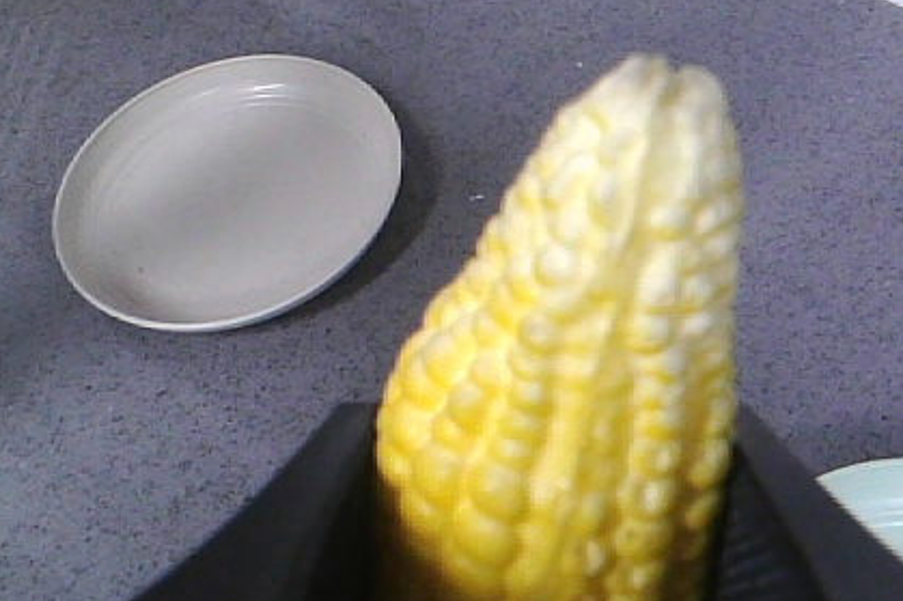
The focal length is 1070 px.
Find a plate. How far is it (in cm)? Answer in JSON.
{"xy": [218, 201], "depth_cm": 65.1}
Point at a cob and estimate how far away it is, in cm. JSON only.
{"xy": [554, 423], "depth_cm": 9.8}
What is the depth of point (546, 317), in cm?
9.9
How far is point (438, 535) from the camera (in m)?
0.100
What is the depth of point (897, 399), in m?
0.524
